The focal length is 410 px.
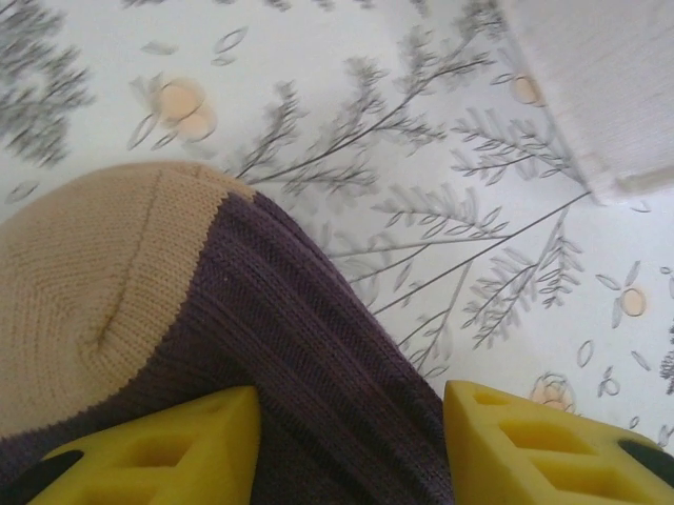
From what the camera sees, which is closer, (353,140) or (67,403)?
(67,403)

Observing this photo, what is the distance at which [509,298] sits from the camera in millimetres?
120

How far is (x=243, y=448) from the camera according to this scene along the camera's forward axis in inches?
3.23

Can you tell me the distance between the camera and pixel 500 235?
122mm

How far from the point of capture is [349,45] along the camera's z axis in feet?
0.380

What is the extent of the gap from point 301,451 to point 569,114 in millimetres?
123

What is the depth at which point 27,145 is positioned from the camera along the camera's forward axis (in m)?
0.093

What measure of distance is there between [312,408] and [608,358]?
9.6 cm

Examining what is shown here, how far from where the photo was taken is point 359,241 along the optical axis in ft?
0.362

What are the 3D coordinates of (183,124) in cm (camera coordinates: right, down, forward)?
(-3.9, -3.2, 10.2)

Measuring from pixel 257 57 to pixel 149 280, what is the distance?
0.066 m

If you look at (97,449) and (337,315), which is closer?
(97,449)

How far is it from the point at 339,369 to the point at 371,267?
0.030 meters

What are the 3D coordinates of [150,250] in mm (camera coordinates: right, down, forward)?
(-39, 0, 83)

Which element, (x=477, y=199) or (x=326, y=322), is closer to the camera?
(x=326, y=322)

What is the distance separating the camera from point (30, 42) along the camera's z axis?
0.313 ft

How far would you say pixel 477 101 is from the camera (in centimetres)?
12.5

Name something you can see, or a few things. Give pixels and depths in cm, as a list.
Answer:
- dark purple sock [306, 347]: 9.0 cm
